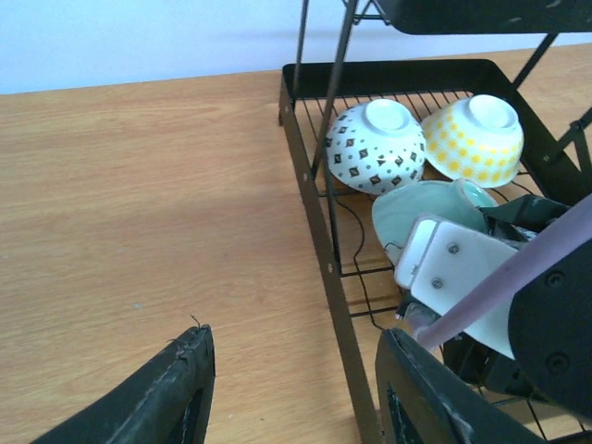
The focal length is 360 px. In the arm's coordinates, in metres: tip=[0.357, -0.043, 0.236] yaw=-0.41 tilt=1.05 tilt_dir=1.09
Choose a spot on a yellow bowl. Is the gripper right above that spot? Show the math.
Yellow bowl: at (474, 136)
Spot straight below the gripper: (264, 422)
Error right in the image ≈ 0.203 m
Error up in the image ≈ 0.261 m
Image right, in the arm's axes = (cos(yaw), sin(yaw)) = (cos(-0.41), sin(-0.41)) = (0.917, -0.399)
Image up, in the arm's axes = (-sin(yaw), cos(yaw)) = (0.399, 0.917)
Move = error right × image right + error up × image up = 0.203 × (0.917, -0.399) + 0.261 × (0.399, 0.917) = (0.290, 0.158) m
Goal = tip + move = (0.357, -0.043) + (0.290, 0.158) = (0.647, 0.115) m
Length of the move = √(0.290² + 0.158²) = 0.330 m
Lined up (within 0.02 m)? 0.330 ≥ 0.02, so no
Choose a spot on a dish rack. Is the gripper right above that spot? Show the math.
Dish rack: at (317, 92)
Spot straight below the gripper: (264, 422)
Error right in the image ≈ 0.045 m
Error up in the image ≈ 0.361 m
Image right, in the arm's axes = (cos(yaw), sin(yaw)) = (cos(-0.41), sin(-0.41)) = (0.917, -0.399)
Image up, in the arm's axes = (-sin(yaw), cos(yaw)) = (0.399, 0.917)
Move = error right × image right + error up × image up = 0.045 × (0.917, -0.399) + 0.361 × (0.399, 0.917) = (0.185, 0.313) m
Goal = tip + move = (0.357, -0.043) + (0.185, 0.313) = (0.542, 0.270) m
Length of the move = √(0.185² + 0.313²) = 0.364 m
Lined up (within 0.02 m)? 0.364 ≥ 0.02, so no
